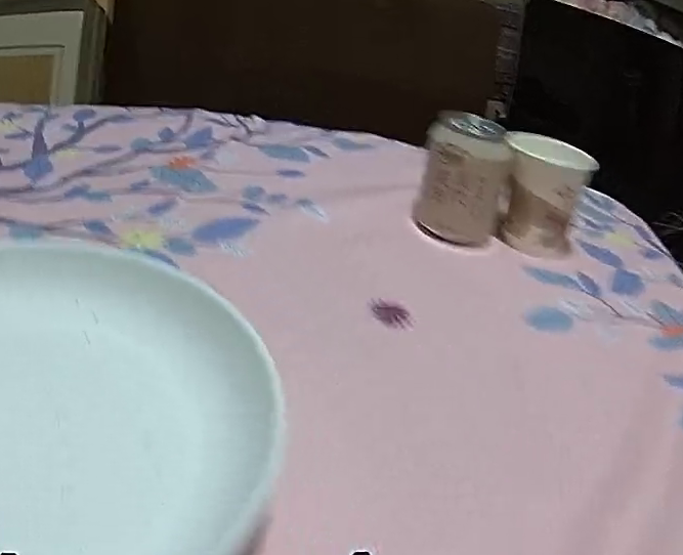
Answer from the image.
how far away is the point at column 187, row 440 from the camera in this shot
A rough figure will do. Tell me briefly.
Answer:
Close to 254mm.
The point at column 225, row 146 is how far from the camera? A rough figure will do. Answer in a sentence.
Answer:
The camera is 580mm from the point at column 225, row 146.
Depth-wise, which is further back, the point at column 275, row 340 or the point at column 444, row 306? Answer in a sentence.
Answer:
That would be the point at column 444, row 306.
From where this photo was taken, how far away is the point at column 232, row 194? A rough figure will do. Tell me briefly.
Answer:
Around 498mm.
